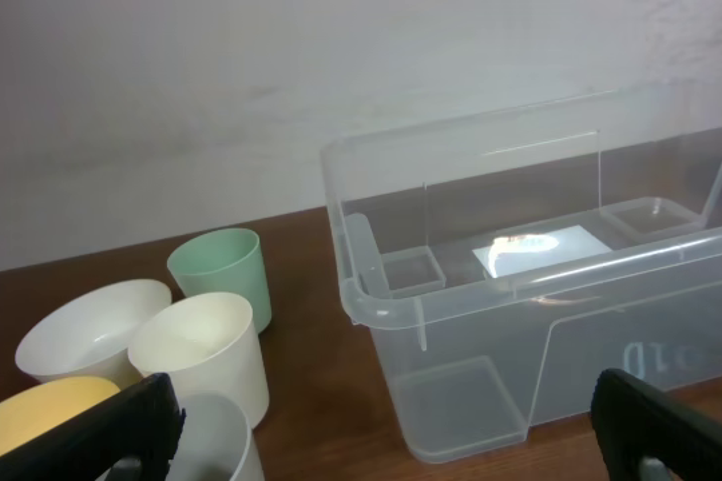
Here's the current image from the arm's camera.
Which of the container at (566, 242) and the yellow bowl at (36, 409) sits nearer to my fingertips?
the yellow bowl
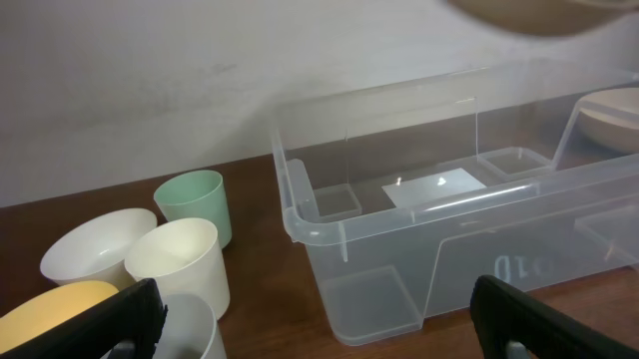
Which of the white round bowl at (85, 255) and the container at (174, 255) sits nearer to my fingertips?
the container
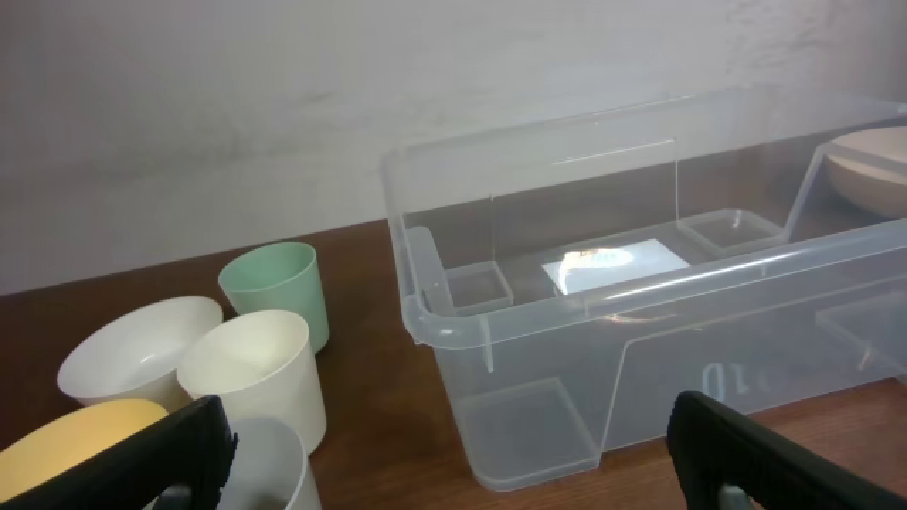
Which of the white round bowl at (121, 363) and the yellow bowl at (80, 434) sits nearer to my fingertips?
the yellow bowl
